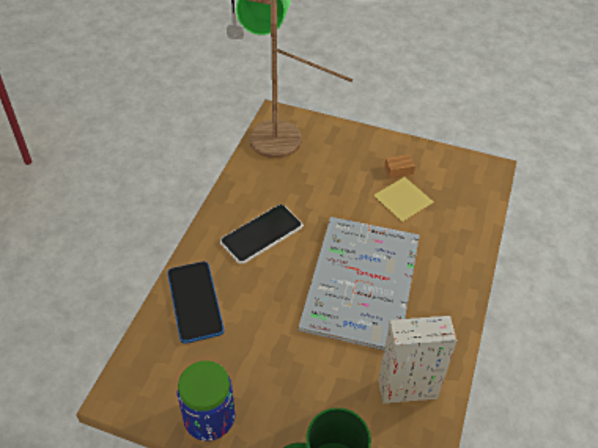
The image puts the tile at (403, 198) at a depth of 136 centimeters.
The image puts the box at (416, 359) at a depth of 101 centimeters.
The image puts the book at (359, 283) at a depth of 123 centimeters.
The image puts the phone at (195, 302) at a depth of 120 centimeters.
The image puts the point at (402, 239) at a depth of 129 centimeters.
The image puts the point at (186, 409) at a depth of 100 centimeters.
